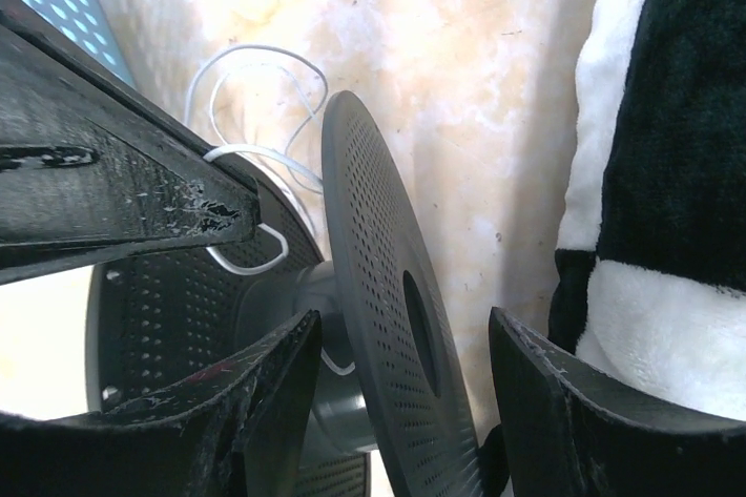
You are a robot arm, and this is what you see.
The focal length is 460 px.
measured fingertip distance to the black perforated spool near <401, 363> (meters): 0.030
